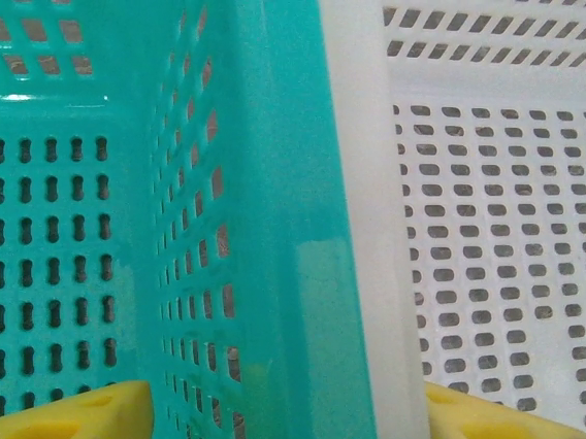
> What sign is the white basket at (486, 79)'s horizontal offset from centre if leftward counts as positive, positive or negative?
negative
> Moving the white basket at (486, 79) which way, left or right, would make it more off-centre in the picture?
right
